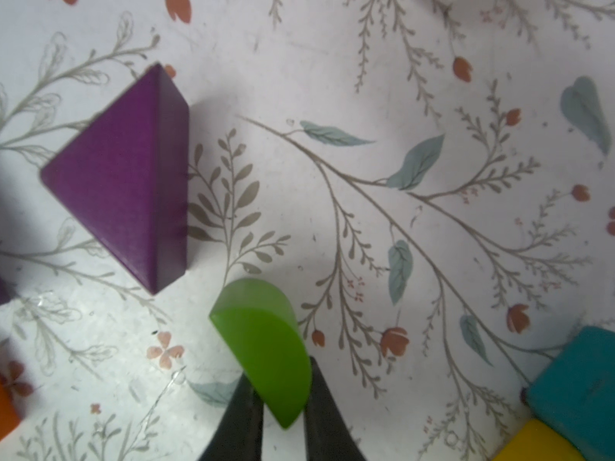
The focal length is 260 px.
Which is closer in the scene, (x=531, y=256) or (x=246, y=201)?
(x=246, y=201)

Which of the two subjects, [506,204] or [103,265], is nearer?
[103,265]

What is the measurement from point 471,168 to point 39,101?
0.165 meters

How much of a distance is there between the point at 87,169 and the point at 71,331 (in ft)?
0.208

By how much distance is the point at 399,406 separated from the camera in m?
0.109

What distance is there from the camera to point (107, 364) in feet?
0.291

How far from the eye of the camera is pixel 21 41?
80 mm

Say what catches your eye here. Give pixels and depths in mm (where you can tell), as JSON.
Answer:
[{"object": "lime-green half-round block", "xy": [263, 342]}, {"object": "purple triangle", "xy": [128, 179], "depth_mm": 61}]

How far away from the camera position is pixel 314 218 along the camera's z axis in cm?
10.0

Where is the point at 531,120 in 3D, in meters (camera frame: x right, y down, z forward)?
(0.091, -0.042, 0.115)

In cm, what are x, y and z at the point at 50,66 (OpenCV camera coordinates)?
(-9.2, -5.5, 8.2)

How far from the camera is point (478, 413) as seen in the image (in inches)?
4.54

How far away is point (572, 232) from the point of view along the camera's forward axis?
12.0 cm

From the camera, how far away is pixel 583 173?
12.0cm

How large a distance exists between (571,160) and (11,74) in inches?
8.60

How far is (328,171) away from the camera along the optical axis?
101mm

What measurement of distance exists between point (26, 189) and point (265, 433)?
122 mm
